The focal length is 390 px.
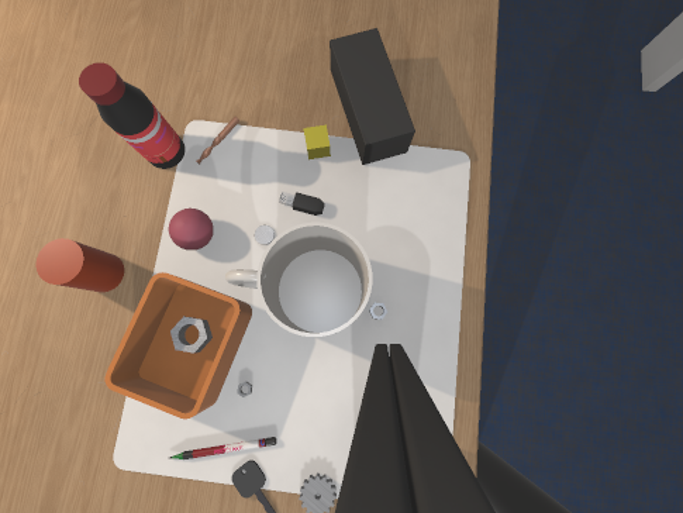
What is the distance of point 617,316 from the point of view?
1.18m

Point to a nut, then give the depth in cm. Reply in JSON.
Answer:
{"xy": [382, 306], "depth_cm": 39.8}

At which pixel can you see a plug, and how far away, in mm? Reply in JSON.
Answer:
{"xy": [303, 203], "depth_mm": 412}

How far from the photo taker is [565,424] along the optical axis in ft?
3.68

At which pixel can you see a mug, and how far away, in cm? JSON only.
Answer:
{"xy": [311, 279], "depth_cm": 40.7}

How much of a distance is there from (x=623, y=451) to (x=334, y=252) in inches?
47.00

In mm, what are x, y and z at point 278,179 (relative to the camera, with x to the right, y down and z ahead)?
(-70, -85, 432)

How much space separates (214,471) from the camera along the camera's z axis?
376 millimetres

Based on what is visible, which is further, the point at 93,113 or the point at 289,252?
the point at 93,113

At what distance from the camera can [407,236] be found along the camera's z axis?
1.382 feet

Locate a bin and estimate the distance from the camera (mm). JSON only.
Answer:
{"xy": [166, 367], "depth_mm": 391}

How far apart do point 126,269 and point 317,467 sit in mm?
280

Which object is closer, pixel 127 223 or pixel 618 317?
pixel 127 223

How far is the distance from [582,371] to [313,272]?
1087 mm

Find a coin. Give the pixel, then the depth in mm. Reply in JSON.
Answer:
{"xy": [264, 234], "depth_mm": 418}

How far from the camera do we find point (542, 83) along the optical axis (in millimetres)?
1324

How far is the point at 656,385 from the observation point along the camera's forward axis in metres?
1.14

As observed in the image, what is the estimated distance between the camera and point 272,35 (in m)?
0.47

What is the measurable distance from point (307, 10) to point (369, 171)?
22.1 centimetres

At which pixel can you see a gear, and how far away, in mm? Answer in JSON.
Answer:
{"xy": [316, 501], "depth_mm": 364}

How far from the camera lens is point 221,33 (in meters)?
0.47

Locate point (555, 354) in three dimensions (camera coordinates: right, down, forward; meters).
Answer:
(0.628, 0.287, 1.157)

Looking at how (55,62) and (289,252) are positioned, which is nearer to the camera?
(289,252)
